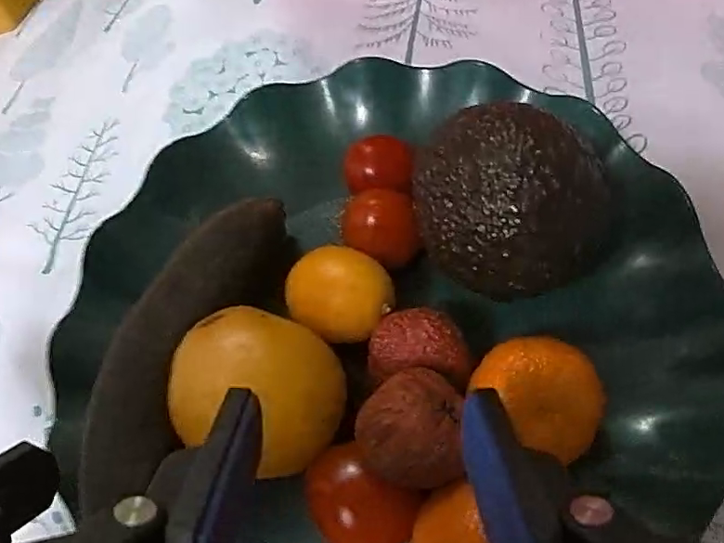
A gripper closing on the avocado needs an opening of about 0.06 meters.
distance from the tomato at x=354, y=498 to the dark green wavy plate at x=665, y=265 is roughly 0.12 meters
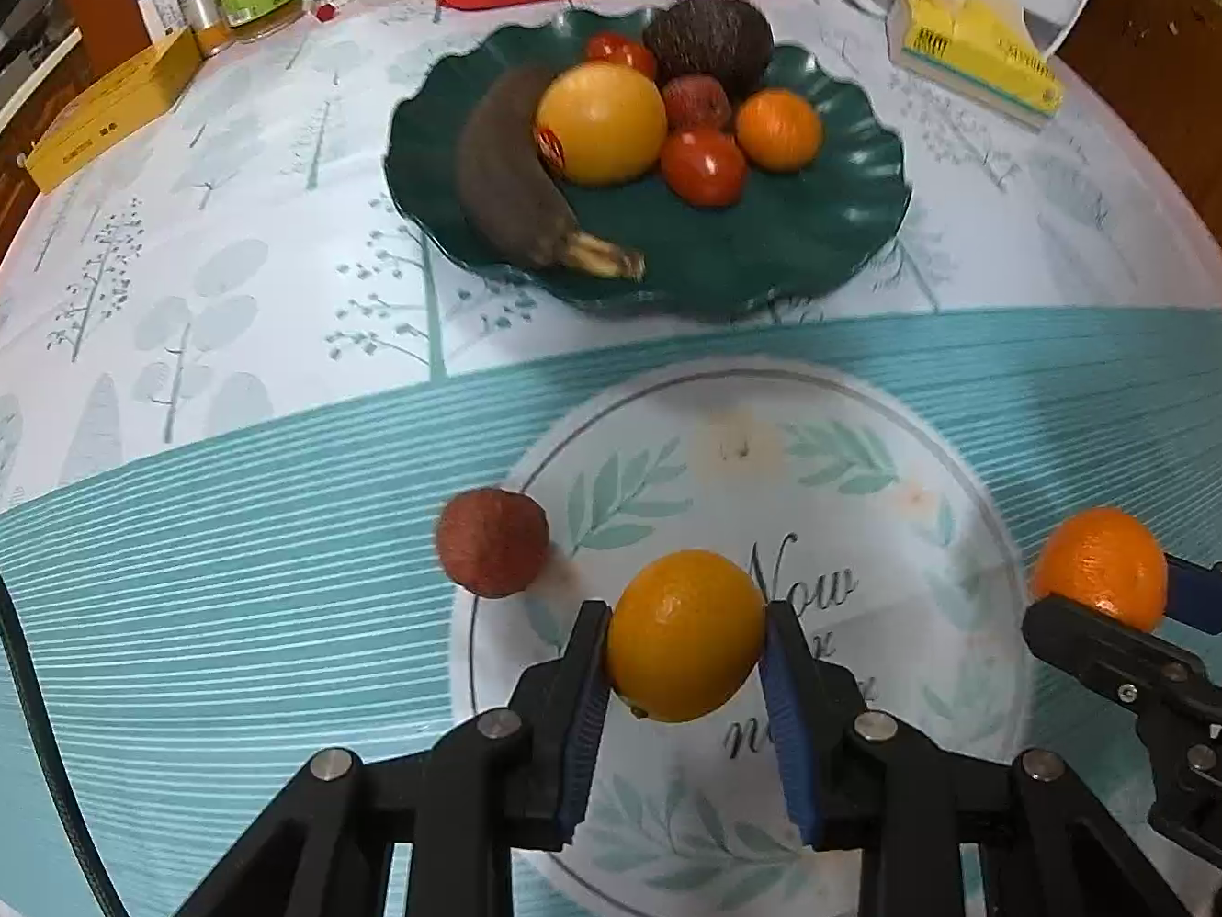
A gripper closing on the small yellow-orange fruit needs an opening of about 0.03 meters.
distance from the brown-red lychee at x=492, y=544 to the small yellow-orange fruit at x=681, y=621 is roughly 0.06 meters
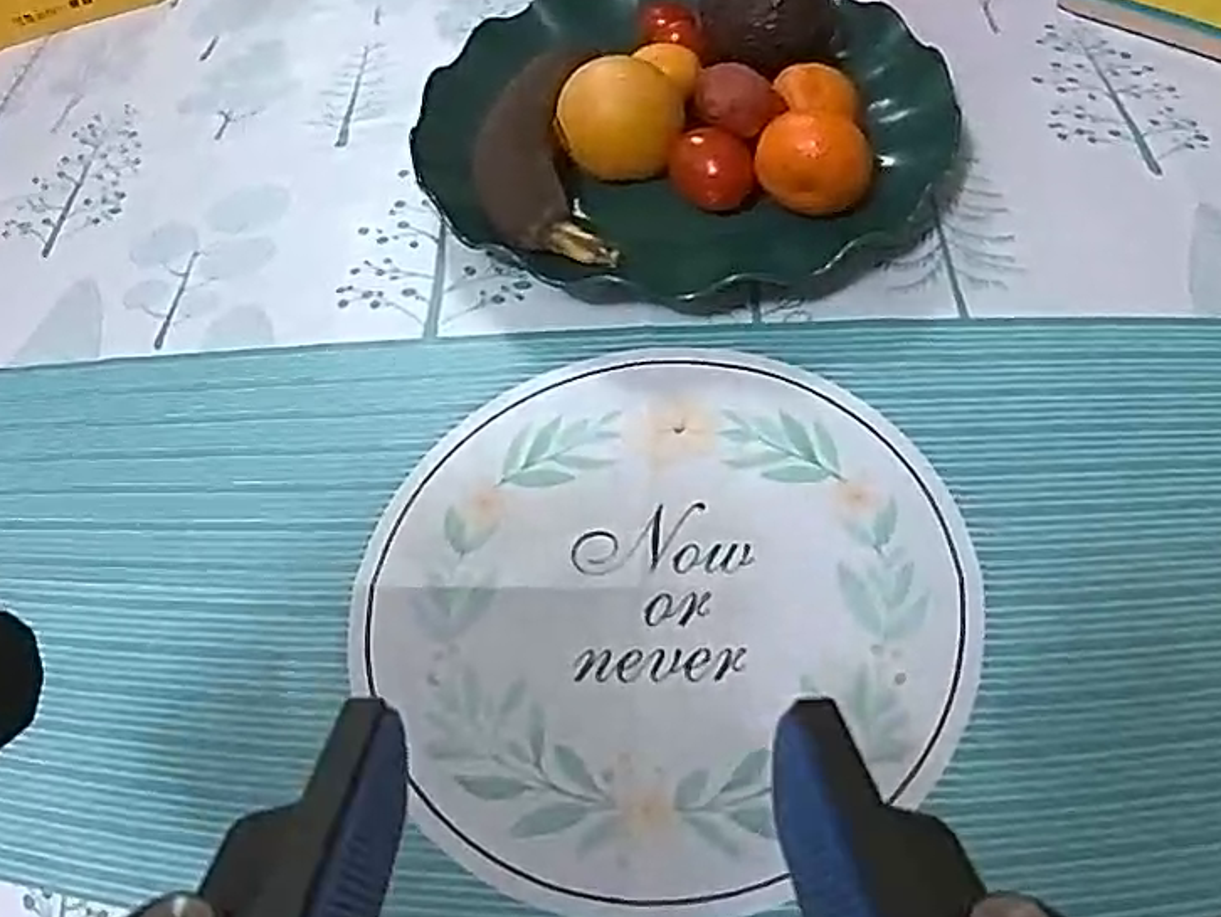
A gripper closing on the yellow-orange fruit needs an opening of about 0.05 meters.
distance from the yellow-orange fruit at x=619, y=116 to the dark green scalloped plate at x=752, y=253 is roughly 0.08 meters
